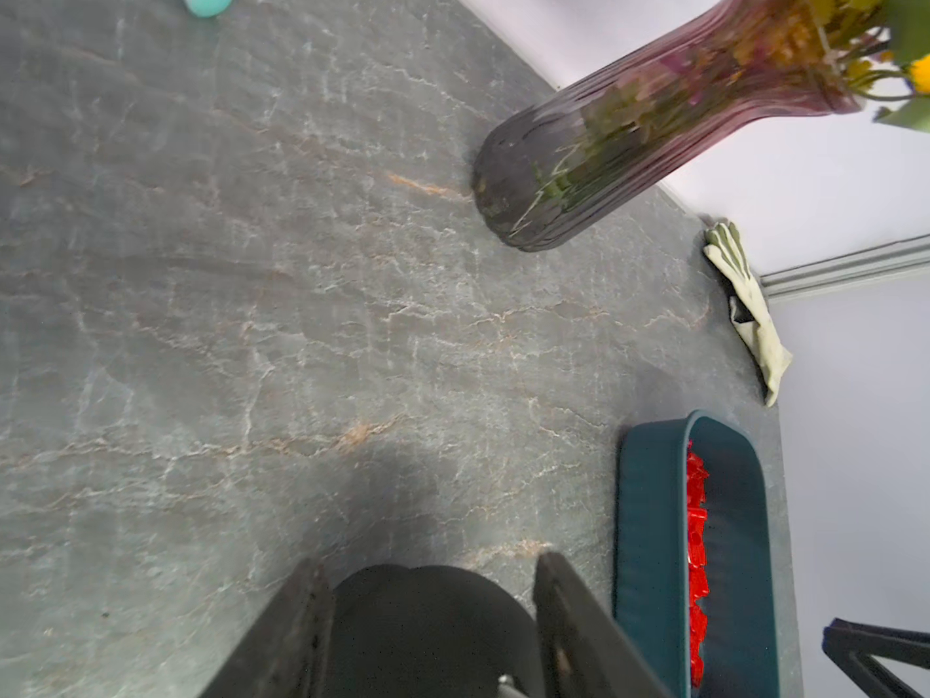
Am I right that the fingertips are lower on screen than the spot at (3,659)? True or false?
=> False.
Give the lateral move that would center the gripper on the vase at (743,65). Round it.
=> Probably 16 cm to the right.
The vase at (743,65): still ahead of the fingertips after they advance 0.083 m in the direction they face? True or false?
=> True.
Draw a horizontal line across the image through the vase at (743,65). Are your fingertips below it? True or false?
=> True.
